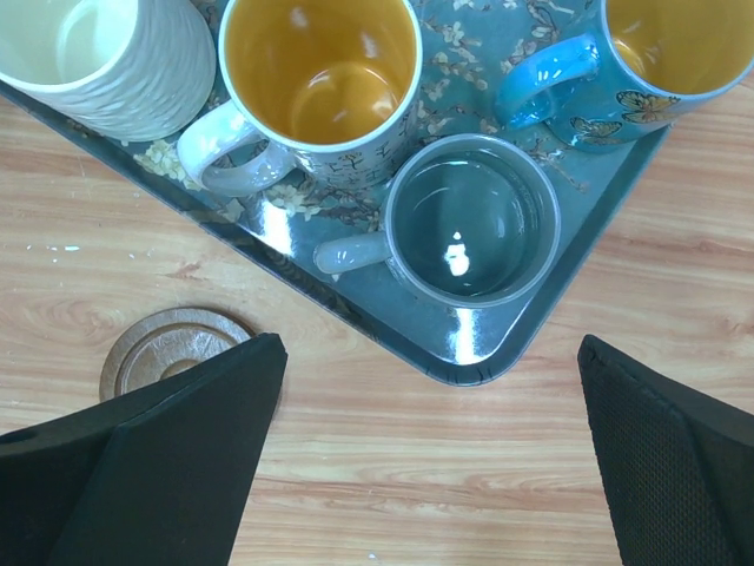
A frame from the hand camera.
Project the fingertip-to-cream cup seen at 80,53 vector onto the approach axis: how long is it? 9.0 inches
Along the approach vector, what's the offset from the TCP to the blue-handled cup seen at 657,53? 9.0 inches
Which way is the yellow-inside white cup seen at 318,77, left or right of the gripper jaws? Left
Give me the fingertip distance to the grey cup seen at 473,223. 8.0 inches
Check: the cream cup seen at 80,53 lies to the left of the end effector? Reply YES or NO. YES
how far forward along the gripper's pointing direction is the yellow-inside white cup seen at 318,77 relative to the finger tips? 8.8 inches
